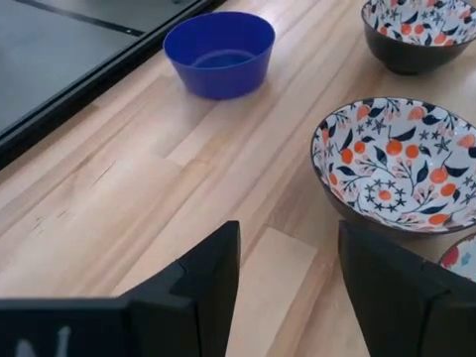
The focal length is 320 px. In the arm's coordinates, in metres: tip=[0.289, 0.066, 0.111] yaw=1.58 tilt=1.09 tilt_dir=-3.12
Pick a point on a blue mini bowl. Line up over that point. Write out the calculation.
Blue mini bowl: pixel (221, 54)
Where the gripper would land: (285, 342)
Error right in the picture ≈ -0.065 m
Error up in the picture ≈ 0.324 m
Picture right, in the arm's axes = (cos(yaw), sin(yaw)) = (cos(1.58), sin(1.58)) = (-0.009, 1.000)
Picture up, in the arm's axes = (-sin(yaw), cos(yaw)) = (-1.000, -0.009)
Move = error right · picture right + error up · picture up = -0.065 · (-0.009, 1.000) + 0.324 · (-1.000, -0.009) = (-0.323, -0.068) m
Target = tip + move = (0.289, 0.066) + (-0.323, -0.068) = (-0.034, -0.002) m
Distance to move = √((-0.323)² + (-0.068)²) = 0.330 m
Lined up to begin with (within 0.02 m)? 0.330 ≥ 0.02, so no
